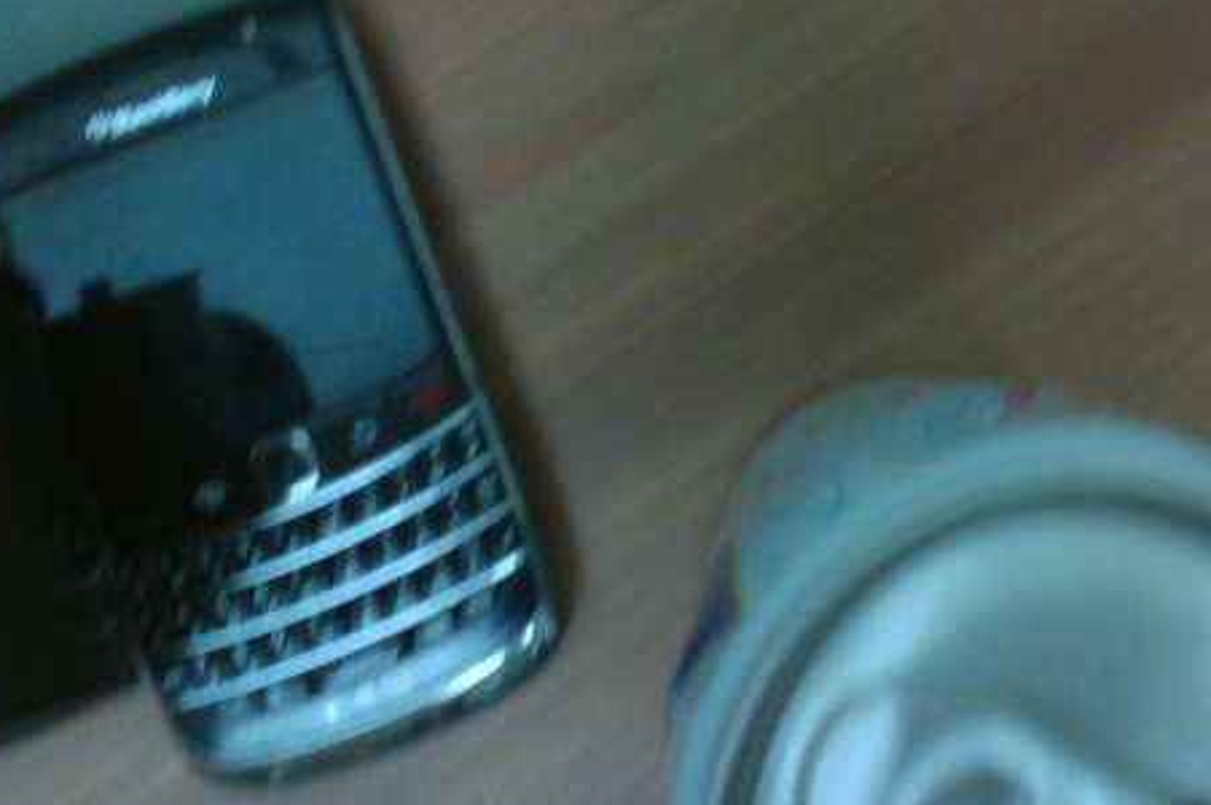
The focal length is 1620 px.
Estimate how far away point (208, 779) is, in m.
0.24
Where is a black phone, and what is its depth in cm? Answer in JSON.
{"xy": [291, 452], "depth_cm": 23.9}
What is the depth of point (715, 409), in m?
0.25
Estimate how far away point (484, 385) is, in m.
0.24
